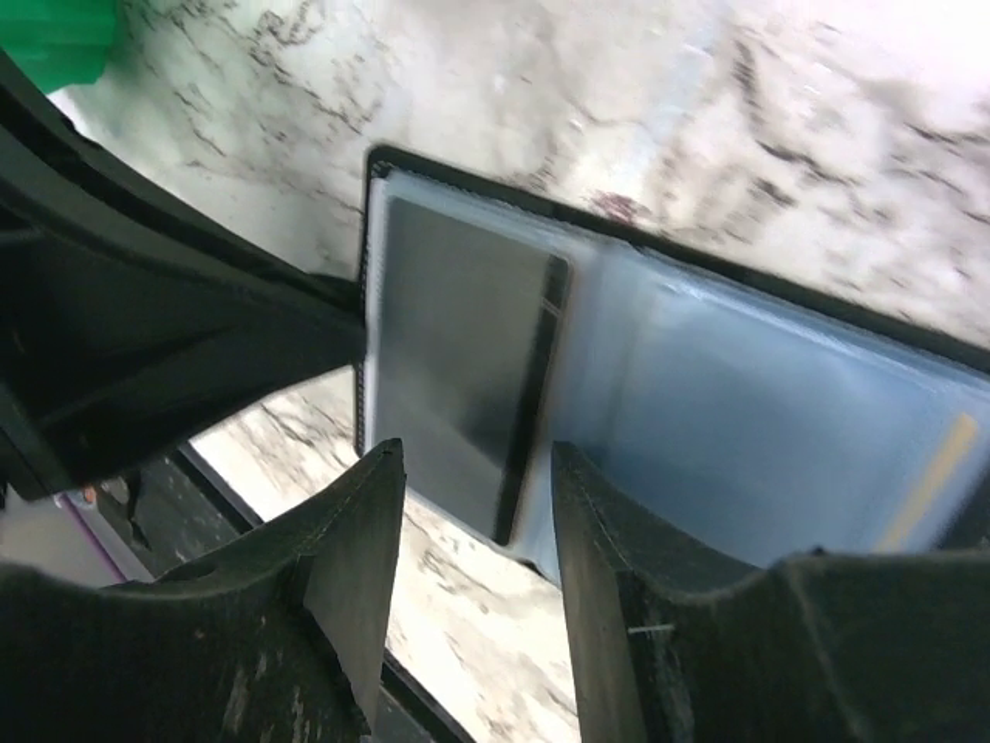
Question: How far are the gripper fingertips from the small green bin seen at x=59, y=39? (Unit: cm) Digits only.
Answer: 19.0

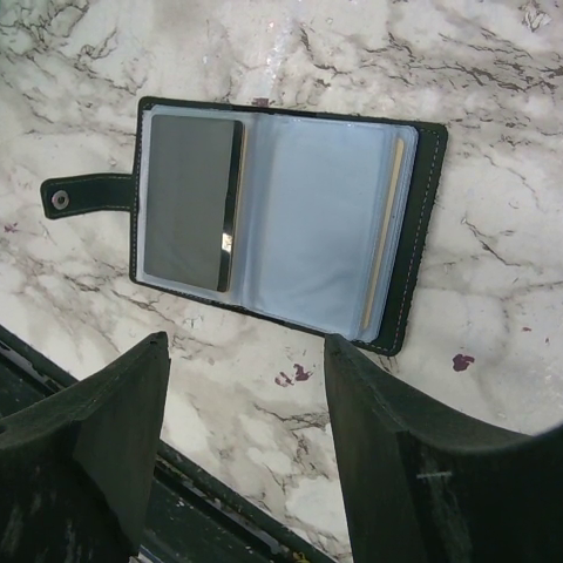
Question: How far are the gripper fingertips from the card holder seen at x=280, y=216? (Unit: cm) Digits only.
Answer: 8.6

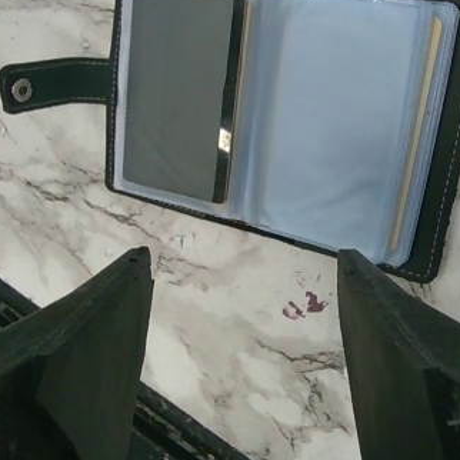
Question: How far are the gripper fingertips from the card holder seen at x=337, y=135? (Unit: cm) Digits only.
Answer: 7.9

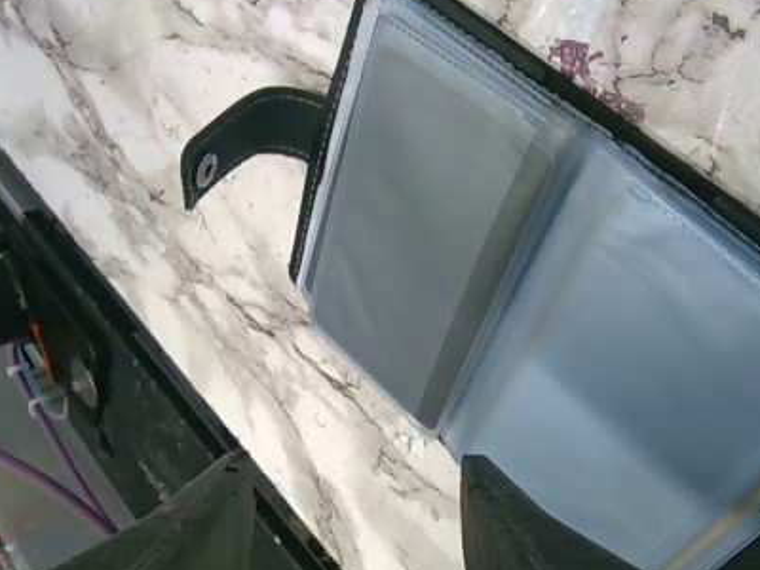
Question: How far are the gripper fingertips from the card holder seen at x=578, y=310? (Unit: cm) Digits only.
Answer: 5.7

